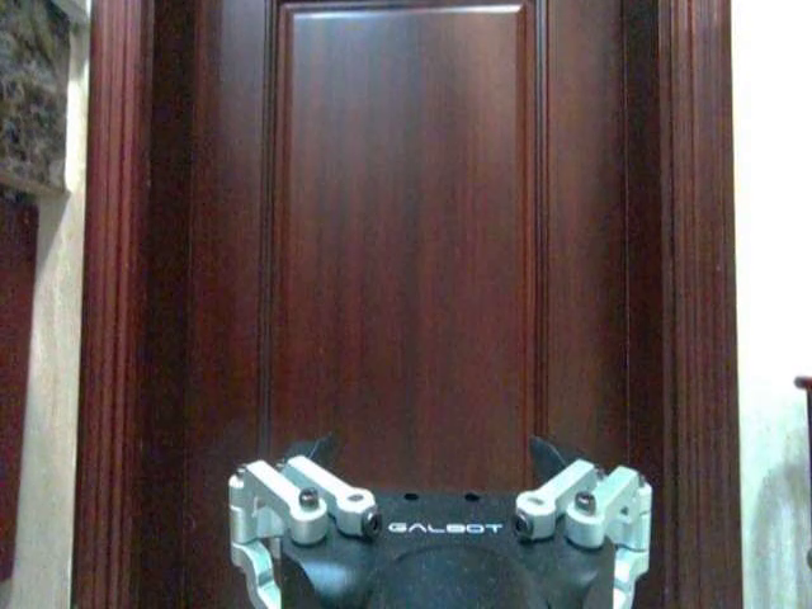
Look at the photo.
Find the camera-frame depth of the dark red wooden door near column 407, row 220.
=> Approximately 646 mm.
